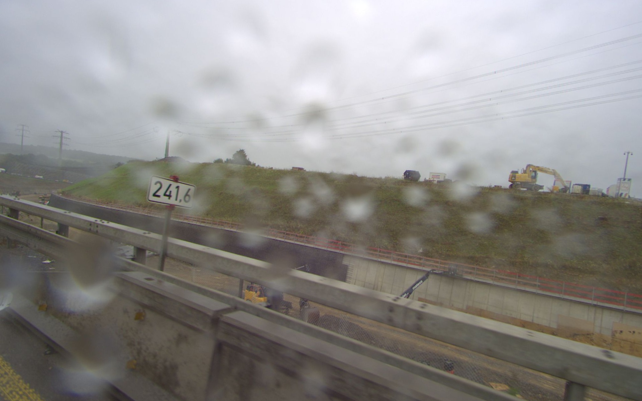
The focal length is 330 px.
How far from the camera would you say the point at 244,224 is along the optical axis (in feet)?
11.7

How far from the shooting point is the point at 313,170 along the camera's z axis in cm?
7575

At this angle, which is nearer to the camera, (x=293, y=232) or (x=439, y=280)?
(x=439, y=280)

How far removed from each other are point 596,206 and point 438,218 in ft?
59.9

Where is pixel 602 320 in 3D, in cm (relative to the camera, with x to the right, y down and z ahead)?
(2387, 914, 2813)

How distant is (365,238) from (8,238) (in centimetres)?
4201

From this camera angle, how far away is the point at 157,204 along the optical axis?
10.4 feet

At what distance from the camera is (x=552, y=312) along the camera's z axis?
98.4 feet

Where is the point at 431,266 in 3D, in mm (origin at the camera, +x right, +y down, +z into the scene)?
(11922, 5991, 35951)

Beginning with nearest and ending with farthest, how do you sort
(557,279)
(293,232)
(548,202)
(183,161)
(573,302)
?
1. (183,161)
2. (573,302)
3. (557,279)
4. (548,202)
5. (293,232)

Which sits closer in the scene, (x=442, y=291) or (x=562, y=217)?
(x=442, y=291)

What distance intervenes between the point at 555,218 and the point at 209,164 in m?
46.9

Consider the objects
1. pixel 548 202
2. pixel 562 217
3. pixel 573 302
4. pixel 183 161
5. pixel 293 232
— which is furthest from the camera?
pixel 293 232

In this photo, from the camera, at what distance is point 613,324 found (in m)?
27.8

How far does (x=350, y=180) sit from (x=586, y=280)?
4160 cm

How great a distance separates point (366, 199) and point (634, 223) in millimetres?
32529

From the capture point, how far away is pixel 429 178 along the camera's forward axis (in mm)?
70661

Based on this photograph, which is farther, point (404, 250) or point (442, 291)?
point (404, 250)

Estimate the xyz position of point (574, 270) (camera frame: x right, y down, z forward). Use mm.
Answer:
(25128, 5877, 32918)

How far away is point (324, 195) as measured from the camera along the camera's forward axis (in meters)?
59.9

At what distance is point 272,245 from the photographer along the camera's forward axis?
49.7 m

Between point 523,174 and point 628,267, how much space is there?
855 inches

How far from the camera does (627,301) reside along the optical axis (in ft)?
96.2
